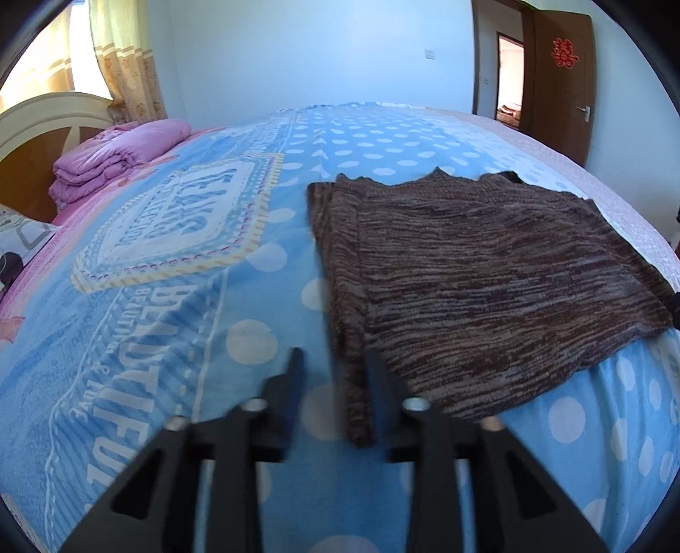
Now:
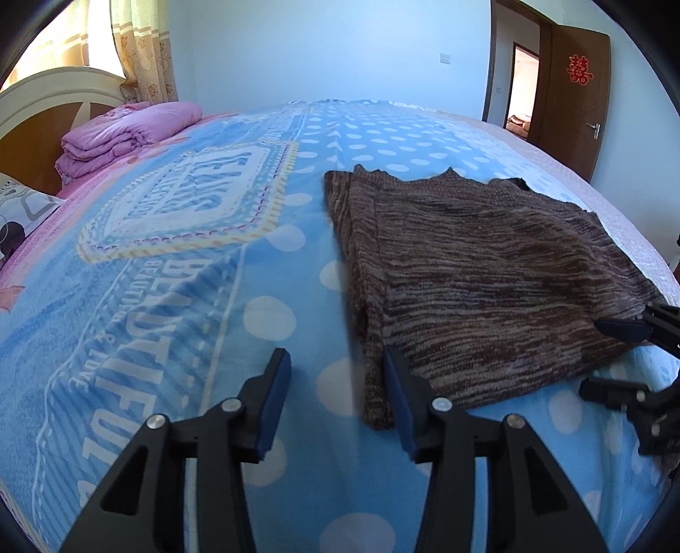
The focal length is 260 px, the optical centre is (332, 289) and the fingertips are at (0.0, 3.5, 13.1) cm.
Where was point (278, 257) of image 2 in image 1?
[260, 278]
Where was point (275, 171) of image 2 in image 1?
[259, 186]
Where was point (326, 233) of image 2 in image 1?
[309, 249]
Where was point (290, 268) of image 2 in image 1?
[272, 289]
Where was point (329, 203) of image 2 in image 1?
[311, 216]
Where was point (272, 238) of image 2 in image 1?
[253, 258]
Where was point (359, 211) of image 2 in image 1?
[340, 224]
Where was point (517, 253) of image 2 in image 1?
[511, 247]
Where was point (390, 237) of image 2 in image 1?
[373, 249]
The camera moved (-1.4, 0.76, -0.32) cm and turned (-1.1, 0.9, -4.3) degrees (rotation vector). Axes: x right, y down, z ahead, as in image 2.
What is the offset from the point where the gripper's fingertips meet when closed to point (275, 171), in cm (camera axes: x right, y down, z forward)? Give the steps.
In image 1: (259, 186)
Lens distortion: small
Corrected for the turn = (259, 186) rotated by (1.1, -0.9, 4.3) degrees = (262, 174)
Shift in x = 262 - 275 = -13 px
Pixels from centre = 262 - 332 = -70 px
Depth = (focal length × move right - pixels from centre × move ahead) / shift = (260 × (-1.4) - (-70) × (-0.32)) / (-13) = (-364 - 22.4) / (-13) = -386.4 / (-13) = 29.7 cm
Right of the camera ≈ -7.1 cm
Down from the camera ≈ -14.8 cm
Offset = (right, down, depth) - fingertips = (-7.1, -14.8, 29.7) - (0.0, 3.5, 13.1) = (-7.1, -18.3, 16.6) cm
Between the fingers? no
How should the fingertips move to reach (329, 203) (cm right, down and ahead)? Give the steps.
In image 1: (311, 216)
Lens distortion: small
Corrected for the turn = (311, 216) rotated by (1.1, -0.9, 4.3) degrees = (313, 209)
Shift in x = 313 - 329 = -16 px
Pixels from centre = 313 - 332 = -19 px
Depth = (focal length × move right - pixels from centre × move ahead) / shift = (260 × (-1.4) - (-19) × (-0.32)) / (-16) = (-364 - 6.08) / (-16) = -370.08 / (-16) = 23.1 cm
Right of the camera ≈ -0.3 cm
Down from the camera ≈ -8.0 cm
Offset = (right, down, depth) - fingertips = (-0.3, -8.0, 23.1) - (0.0, 3.5, 13.1) = (-0.3, -11.5, 10.0) cm
Between the fingers? no
